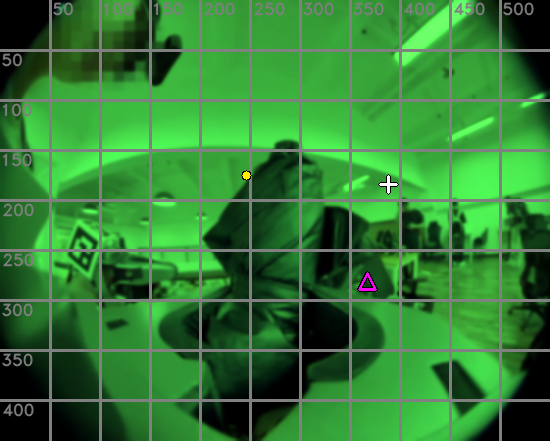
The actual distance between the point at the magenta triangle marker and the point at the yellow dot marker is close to 14.8 feet.
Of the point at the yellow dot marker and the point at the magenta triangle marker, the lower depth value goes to the point at the magenta triangle marker.
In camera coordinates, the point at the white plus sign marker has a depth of 12.1 feet.
